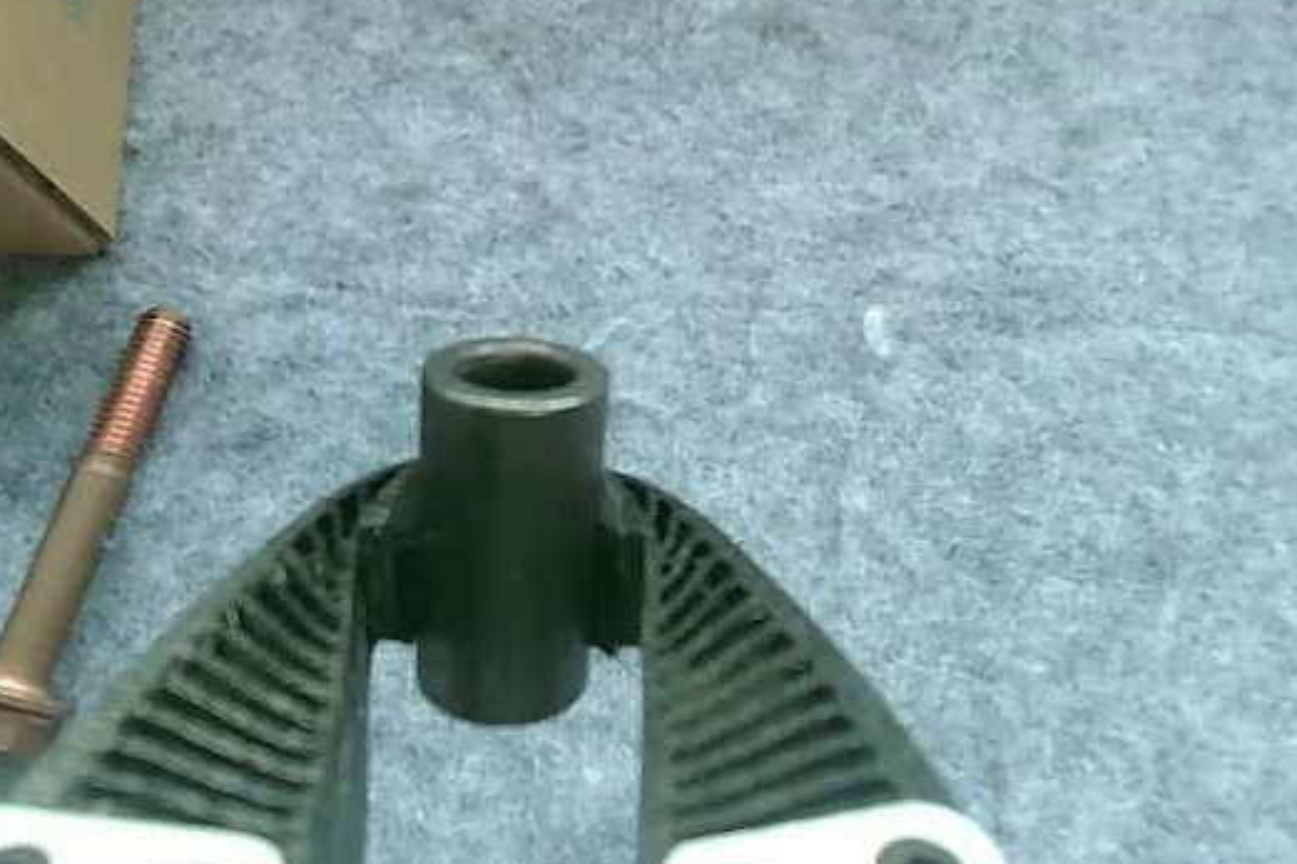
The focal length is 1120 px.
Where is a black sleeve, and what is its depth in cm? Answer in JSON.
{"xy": [509, 519], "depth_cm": 10.7}
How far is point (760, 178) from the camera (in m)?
0.213
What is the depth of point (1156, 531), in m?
0.189
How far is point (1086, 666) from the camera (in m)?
0.182
